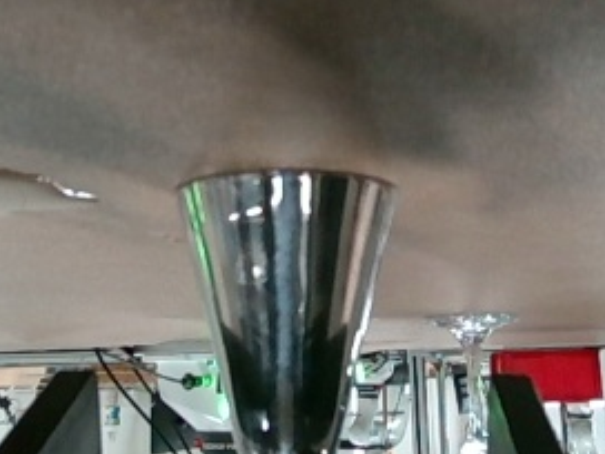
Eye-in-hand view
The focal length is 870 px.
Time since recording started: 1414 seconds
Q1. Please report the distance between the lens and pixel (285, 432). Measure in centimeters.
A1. That's 14.7 centimetres.

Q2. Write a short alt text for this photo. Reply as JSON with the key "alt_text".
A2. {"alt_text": "An upside-down view of a shiny, tapered silver object on a brownish surface, with a clear stemmed glass and a cluttered room behind it"}

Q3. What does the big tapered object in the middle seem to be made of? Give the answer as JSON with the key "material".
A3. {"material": "polished metal"}

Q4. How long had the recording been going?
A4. The recording had been going for 1414 seconds.

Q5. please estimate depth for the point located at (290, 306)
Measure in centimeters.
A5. 14.4 centimetres, roughly.

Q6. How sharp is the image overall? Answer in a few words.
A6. Somewhat soft and grainy

